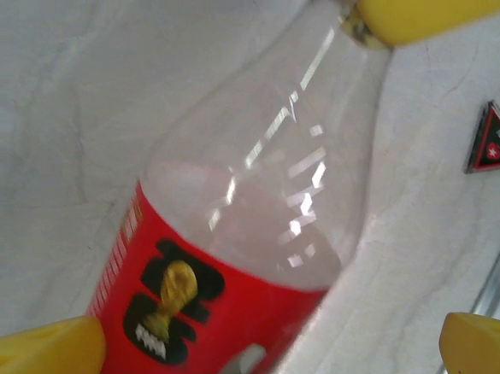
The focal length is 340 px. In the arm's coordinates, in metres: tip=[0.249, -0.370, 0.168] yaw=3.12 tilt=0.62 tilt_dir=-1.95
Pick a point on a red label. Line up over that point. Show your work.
Red label: at (197, 324)
Where the gripper would land: (219, 281)
Error right in the picture ≈ -0.020 m
Error up in the picture ≈ 0.006 m (measured parallel to the ground, though from here the point appears below the landing spot)
Picture right, in the arm's axes = (cos(yaw), sin(yaw)) = (cos(3.12), sin(3.12)) = (-1.000, 0.022)
Picture up, in the arm's axes = (-sin(yaw), cos(yaw)) = (-0.022, -1.000)
Move = error right * picture right + error up * picture up = -0.020 * (-1.000, 0.022) + 0.006 * (-0.022, -1.000) = (0.020, -0.006) m
Target = tip + move = (0.249, -0.370) + (0.020, -0.006) = (0.269, -0.376) m
Length of the move = sqrt(0.020^2 + (-0.006)^2) = 0.021 m
Lined up to begin with (within 0.02 m)? 0.021 >= 0.02, so no
